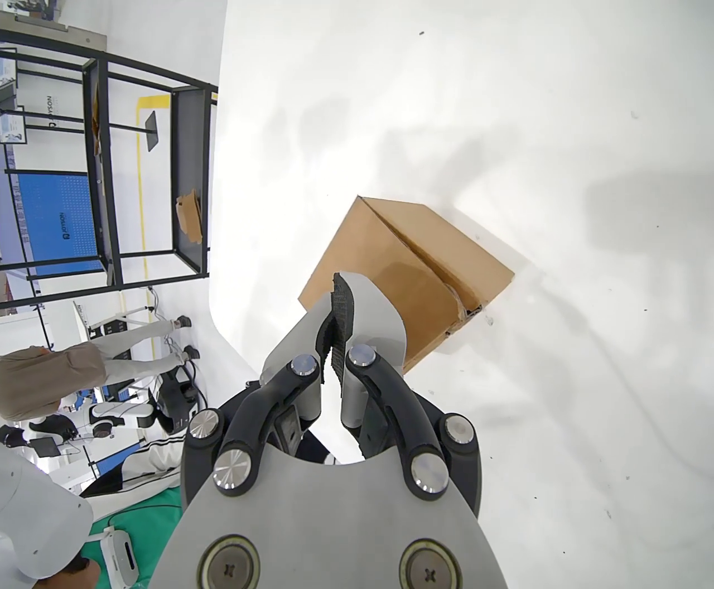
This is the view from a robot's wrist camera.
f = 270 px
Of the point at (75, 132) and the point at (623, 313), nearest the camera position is the point at (623, 313).
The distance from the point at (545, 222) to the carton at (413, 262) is 93mm.
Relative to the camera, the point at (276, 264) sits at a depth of 326mm.
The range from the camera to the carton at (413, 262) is 123mm.
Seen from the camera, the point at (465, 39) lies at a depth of 154mm.
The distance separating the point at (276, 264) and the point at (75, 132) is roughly 3578mm.
